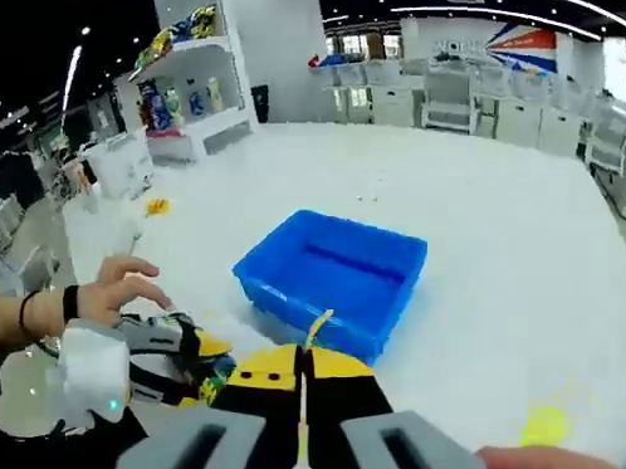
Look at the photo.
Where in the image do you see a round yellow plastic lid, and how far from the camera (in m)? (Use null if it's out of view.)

null

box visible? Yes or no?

yes

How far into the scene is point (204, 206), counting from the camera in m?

0.683

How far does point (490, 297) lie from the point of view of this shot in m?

0.328

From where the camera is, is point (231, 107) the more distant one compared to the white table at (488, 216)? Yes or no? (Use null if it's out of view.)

yes

